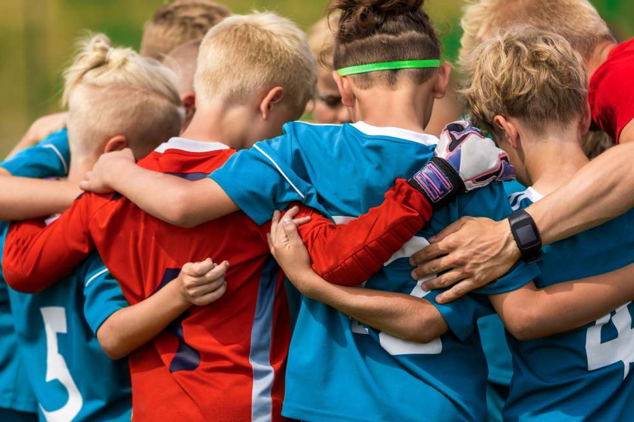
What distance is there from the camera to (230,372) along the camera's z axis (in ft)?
15.4

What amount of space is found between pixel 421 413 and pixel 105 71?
6.04 ft

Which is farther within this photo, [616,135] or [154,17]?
[154,17]

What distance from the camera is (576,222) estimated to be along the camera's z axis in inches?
170

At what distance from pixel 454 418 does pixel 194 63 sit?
278cm

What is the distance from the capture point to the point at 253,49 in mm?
5139

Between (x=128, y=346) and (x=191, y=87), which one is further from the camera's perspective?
(x=191, y=87)

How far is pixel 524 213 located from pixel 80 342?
1.64 metres

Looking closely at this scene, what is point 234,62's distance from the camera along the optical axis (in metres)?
5.12

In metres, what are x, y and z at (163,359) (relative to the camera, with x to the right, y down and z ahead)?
(-0.42, 0.40, 4.84)

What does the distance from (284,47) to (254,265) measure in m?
0.73

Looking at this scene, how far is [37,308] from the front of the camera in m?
5.50

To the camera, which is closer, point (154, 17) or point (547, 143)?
point (547, 143)

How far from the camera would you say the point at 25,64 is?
3310 centimetres

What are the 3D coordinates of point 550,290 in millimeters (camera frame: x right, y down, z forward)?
(576, 196, 4397)

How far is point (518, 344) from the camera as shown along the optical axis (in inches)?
181

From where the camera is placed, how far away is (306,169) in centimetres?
458

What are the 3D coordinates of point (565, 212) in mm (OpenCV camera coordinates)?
(599, 5, 4302)

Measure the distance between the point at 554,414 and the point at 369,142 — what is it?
81cm

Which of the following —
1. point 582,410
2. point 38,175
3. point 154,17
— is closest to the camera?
point 582,410

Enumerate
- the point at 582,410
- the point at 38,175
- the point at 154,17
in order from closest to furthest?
1. the point at 582,410
2. the point at 38,175
3. the point at 154,17

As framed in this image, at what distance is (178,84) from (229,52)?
135 centimetres

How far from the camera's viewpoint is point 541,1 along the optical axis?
5758 mm
